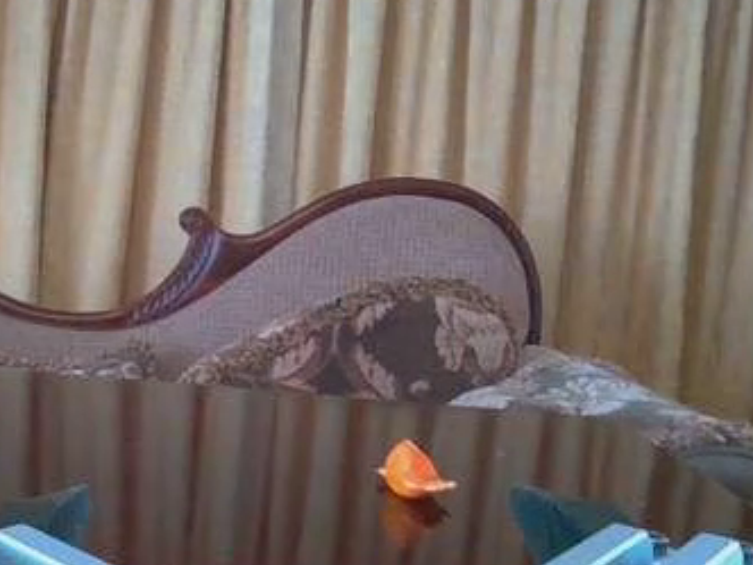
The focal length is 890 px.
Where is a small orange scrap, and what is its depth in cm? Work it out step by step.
Location: (409, 473)
Edge pixels: (388, 452), (430, 494)
Apparent span = sqrt((430 - 388)^2 + (494 - 452)^2) = 59 px
Physical span ≈ 3.8 cm
Depth = focal length * physical span / apparent span = 890 * 3.8 / 59 = 57.3 cm
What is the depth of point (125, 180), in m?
2.56
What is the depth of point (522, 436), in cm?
76.0
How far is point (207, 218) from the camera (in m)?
2.06
